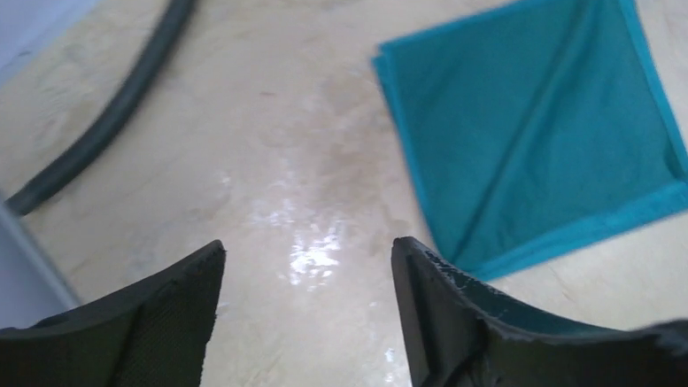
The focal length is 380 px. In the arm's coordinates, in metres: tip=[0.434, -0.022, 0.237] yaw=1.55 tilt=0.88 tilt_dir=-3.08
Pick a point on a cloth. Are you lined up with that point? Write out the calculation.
Cloth: pixel (548, 162)
Going straight down, the gripper lands at: (346, 217)
Error right in the picture: about 0.189 m
Error up in the picture: about 0.053 m
Picture right, in the arm's axes = (cos(yaw), sin(yaw)) = (cos(1.55), sin(1.55)) = (0.021, 1.000)
Picture up, in the arm's axes = (-sin(yaw), cos(yaw)) = (-1.000, 0.021)
Move = error right * picture right + error up * picture up = 0.189 * (0.021, 1.000) + 0.053 * (-1.000, 0.021) = (-0.049, 0.190) m
Goal = tip + move = (0.434, -0.022) + (-0.049, 0.190) = (0.385, 0.168) m
Length of the move = sqrt((-0.049)^2 + 0.190^2) = 0.196 m
Lined up (within 0.02 m)? 0.196 >= 0.02, so no
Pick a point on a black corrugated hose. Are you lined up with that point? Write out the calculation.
Black corrugated hose: pixel (81, 153)
Going straight down, the gripper lands at: (346, 217)
Error right in the picture: about -0.256 m
Error up in the picture: about 0.062 m
Picture right, in the arm's axes = (cos(yaw), sin(yaw)) = (cos(1.55), sin(1.55)) = (0.021, 1.000)
Picture up, in the arm's axes = (-sin(yaw), cos(yaw)) = (-1.000, 0.021)
Move = error right * picture right + error up * picture up = -0.256 * (0.021, 1.000) + 0.062 * (-1.000, 0.021) = (-0.067, -0.255) m
Goal = tip + move = (0.434, -0.022) + (-0.067, -0.255) = (0.367, -0.277) m
Length of the move = sqrt((-0.067)^2 + (-0.255)^2) = 0.264 m
Lined up (within 0.02 m)? 0.264 >= 0.02, so no
